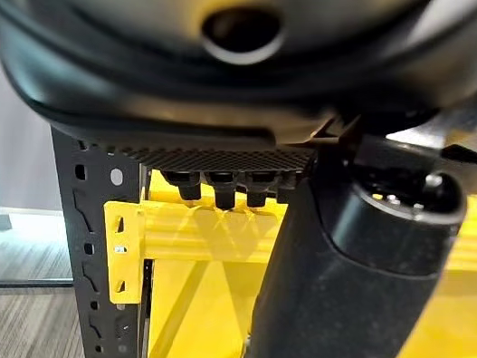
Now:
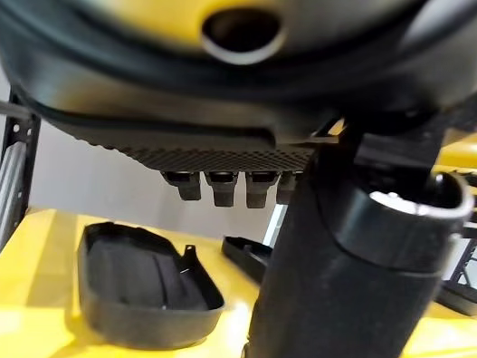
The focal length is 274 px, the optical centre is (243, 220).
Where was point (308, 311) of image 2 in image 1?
on the gripper
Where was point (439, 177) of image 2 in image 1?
on the gripper
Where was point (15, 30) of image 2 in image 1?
on the gripper
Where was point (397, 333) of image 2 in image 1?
on the gripper
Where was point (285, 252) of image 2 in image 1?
on the gripper
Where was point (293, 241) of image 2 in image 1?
on the gripper
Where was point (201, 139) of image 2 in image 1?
on the gripper
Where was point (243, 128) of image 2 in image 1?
on the gripper
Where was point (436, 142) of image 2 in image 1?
on the gripper
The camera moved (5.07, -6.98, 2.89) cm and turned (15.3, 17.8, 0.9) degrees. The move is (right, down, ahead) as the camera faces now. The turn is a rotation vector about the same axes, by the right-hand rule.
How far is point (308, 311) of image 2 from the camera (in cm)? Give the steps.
Match in image 1: it moves with the camera, so can't triangulate
Depth ≈ 6.7 cm
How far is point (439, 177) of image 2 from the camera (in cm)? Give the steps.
Match in image 1: it moves with the camera, so can't triangulate
Depth ≈ 6.0 cm
